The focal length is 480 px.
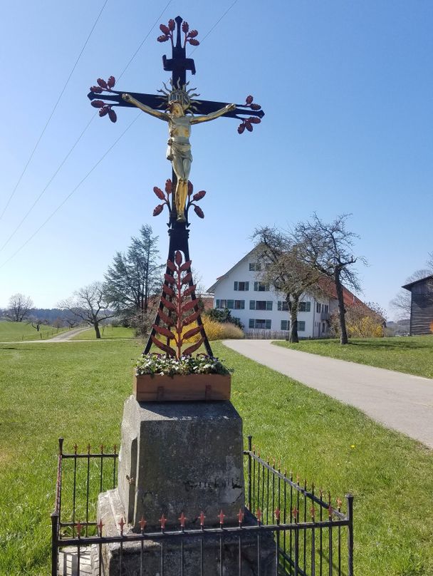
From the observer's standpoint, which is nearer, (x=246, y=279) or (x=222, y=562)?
(x=222, y=562)

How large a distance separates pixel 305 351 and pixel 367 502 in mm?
20927

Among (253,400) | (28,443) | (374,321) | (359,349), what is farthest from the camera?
(374,321)

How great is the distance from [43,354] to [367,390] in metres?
20.9

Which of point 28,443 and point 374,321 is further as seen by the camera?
point 374,321

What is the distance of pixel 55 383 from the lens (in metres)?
14.9

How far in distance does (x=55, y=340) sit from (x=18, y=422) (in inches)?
1596

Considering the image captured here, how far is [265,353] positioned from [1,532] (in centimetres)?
2139

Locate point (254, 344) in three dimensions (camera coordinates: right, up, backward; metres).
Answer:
(2.60, -3.87, -32.88)

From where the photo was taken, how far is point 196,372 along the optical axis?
380 centimetres

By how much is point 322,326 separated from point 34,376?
37200mm

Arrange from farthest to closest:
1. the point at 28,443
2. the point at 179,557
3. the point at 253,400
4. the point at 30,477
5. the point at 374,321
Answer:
1. the point at 374,321
2. the point at 253,400
3. the point at 28,443
4. the point at 30,477
5. the point at 179,557

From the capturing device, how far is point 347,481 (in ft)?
19.3

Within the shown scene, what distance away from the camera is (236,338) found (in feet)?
136

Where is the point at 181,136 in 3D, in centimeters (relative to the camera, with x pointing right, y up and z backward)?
(-31, 135, -429)

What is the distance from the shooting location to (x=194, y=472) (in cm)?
346

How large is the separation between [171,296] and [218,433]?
3.93ft

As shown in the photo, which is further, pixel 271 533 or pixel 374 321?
pixel 374 321

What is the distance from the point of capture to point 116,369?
60.4ft

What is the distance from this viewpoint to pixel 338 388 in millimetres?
13055

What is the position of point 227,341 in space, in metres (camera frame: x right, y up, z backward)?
(0.82, -3.98, -35.66)

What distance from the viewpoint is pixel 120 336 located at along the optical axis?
5222 centimetres

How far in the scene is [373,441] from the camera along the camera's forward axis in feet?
24.8
